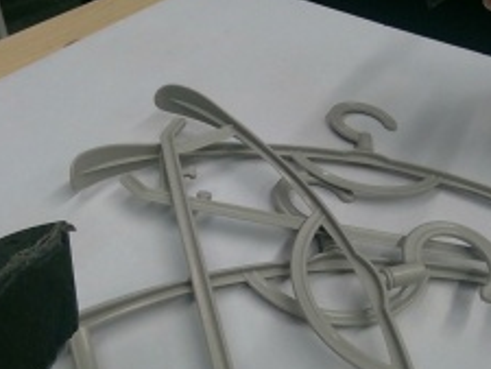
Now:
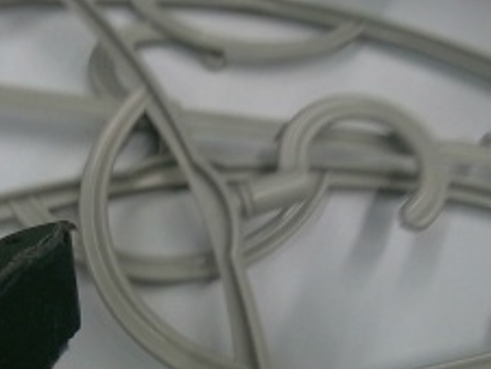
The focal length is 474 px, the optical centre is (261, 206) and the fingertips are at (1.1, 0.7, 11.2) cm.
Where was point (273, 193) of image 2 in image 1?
[406, 273]
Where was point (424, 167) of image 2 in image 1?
out of view
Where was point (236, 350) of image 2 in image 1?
[394, 362]
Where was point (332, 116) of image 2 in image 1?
[433, 233]
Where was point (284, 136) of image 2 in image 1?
[405, 242]
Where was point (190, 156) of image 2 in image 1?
[352, 250]
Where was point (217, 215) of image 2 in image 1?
[372, 284]
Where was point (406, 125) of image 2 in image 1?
[480, 241]
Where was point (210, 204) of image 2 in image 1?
[367, 278]
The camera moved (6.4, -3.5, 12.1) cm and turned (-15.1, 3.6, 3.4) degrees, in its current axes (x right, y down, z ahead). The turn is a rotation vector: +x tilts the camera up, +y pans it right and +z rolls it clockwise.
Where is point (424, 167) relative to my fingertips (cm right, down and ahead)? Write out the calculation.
Match in image 1: out of view, so can't triangulate
Depth by eye: about 18.4 cm
Right of the camera = (x - centre x) * depth / focal length = (424 - 261) * 18.4 / 474 = 6.3 cm
Down from the camera = (y - centre y) * depth / focal length = (167 - 206) * 18.4 / 474 = -1.5 cm
From the fingertips = (right, down, depth) - fingertips = (6.3, -1.5, 18.4) - (1.1, 0.7, 11.2) = (5.2, -2.2, 7.2) cm
Would closing now pinch that exact spot? no
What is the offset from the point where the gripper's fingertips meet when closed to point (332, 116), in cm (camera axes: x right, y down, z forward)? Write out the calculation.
Match in image 1: (433, 233)
Lens distortion: small
Corrected for the turn = (433, 233) rotated by (15.1, -3.6, -3.4) degrees = (401, 98)
Parallax in x = 401 - 332 = 69 px
Pixels from centre = 401 - 261 = 140 px
Depth = (focal length * move right - pixels from centre * move ahead) / parallax = (474 * 6.4 - 140 * 12.1) / 69 = (3033.6 - 1694) / 69 = 1339.6 / 69 = 19.4 cm
Right of the camera = (x - centre x) * depth / focal length = (332 - 261) * 19.4 / 474 = 2.9 cm
Down from the camera = (y - centre y) * depth / focal length = (116 - 206) * 19.4 / 474 = -3.7 cm
From the fingertips = (right, down, depth) - fingertips = (2.9, -3.7, 19.4) - (1.1, 0.7, 11.2) = (1.8, -4.4, 8.2) cm
Would closing now pinch that exact spot? no
